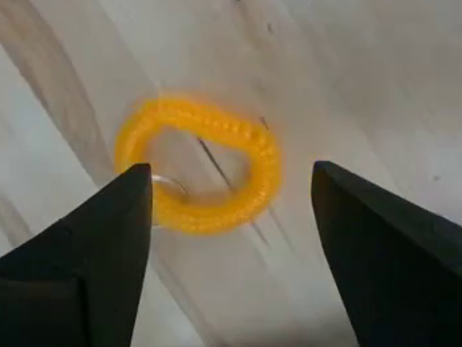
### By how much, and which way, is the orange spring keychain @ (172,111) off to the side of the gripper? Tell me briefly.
Something like 0.020 metres to the left.

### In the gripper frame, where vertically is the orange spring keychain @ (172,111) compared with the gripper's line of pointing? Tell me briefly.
0.005 metres up relative to the gripper axis.

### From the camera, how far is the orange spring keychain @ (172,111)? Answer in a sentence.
The depth is 0.143 metres.

